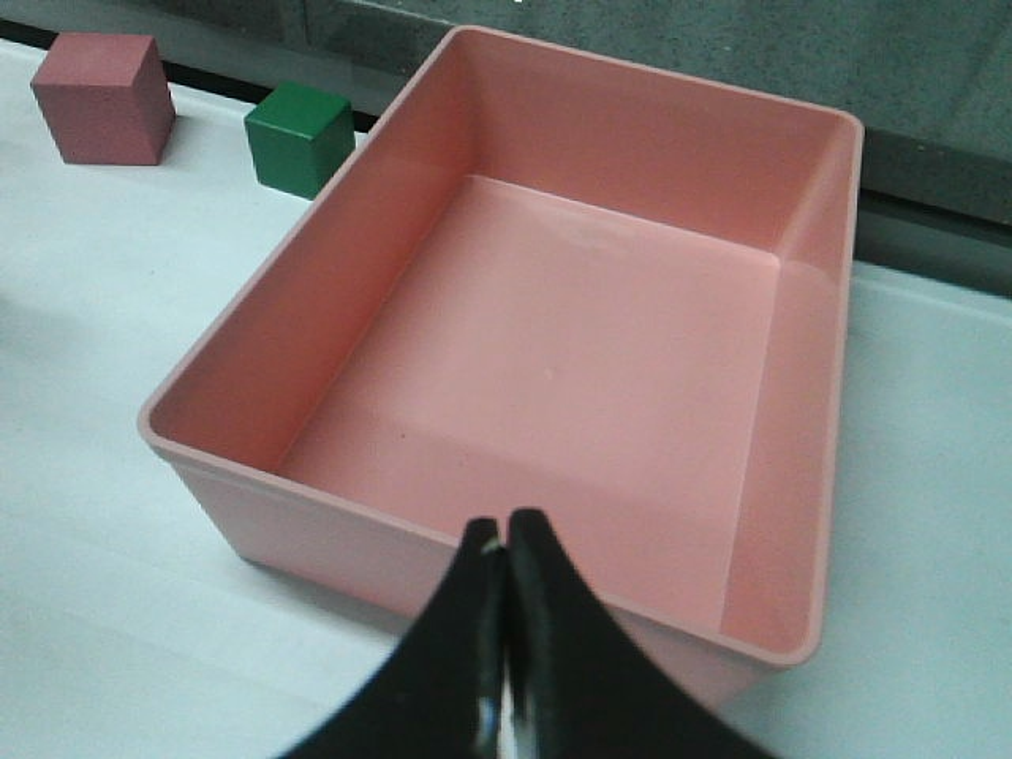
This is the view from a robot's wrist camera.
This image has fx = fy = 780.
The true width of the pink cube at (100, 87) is 8.1 cm.
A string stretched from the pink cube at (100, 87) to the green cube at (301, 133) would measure 12.4 cm.
